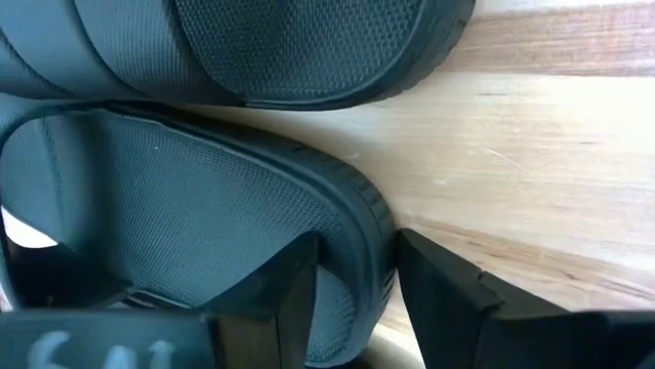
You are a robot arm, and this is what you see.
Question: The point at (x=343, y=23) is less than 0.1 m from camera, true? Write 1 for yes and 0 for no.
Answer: 1

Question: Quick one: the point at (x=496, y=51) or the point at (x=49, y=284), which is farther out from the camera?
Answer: the point at (x=49, y=284)

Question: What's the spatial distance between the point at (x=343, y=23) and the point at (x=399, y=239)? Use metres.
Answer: 0.062 m

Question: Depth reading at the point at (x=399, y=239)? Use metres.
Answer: 0.100 m

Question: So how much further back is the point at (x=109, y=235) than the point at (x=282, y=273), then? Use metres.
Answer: 0.071 m

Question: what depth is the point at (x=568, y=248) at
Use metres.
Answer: 0.083 m

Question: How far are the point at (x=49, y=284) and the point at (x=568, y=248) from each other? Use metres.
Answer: 0.200 m

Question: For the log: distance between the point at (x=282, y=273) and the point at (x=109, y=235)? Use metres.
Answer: 0.112 m

